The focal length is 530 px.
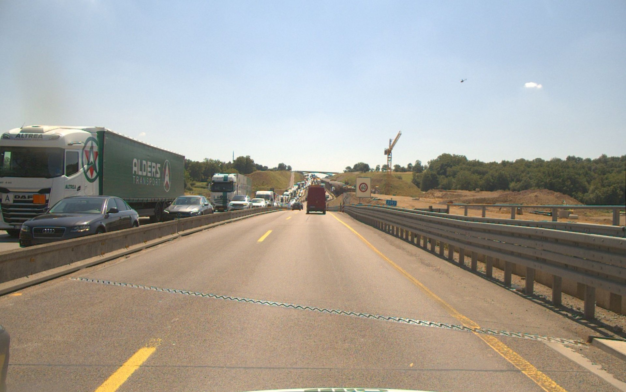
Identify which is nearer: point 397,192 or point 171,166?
point 397,192

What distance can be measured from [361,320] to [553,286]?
502 cm

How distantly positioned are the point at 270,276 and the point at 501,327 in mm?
5035

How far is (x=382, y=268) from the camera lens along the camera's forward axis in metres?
11.8

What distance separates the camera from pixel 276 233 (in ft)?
69.6

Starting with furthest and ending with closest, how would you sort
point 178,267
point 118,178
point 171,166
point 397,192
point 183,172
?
point 183,172 > point 171,166 > point 397,192 > point 118,178 > point 178,267

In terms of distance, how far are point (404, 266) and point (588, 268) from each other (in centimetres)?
533

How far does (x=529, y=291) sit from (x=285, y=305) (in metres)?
4.47

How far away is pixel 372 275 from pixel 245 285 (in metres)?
2.79

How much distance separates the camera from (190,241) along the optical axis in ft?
55.7

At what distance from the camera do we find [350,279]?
392 inches

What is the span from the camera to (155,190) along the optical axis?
2767 centimetres

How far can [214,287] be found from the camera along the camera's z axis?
8813mm

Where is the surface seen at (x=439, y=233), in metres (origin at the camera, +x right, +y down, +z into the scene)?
(3.52, 1.12, 15.32)

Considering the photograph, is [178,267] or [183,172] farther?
[183,172]

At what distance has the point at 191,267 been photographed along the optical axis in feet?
36.8

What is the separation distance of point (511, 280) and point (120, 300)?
7056 millimetres

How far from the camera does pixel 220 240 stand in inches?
684

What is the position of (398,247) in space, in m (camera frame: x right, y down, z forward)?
(2.49, 1.63, 16.37)

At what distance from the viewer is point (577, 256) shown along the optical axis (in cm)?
714

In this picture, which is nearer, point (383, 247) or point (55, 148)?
point (383, 247)

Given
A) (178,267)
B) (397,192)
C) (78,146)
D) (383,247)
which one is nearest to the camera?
(178,267)

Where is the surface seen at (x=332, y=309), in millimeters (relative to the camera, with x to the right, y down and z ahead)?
(195, 1510, 7170)
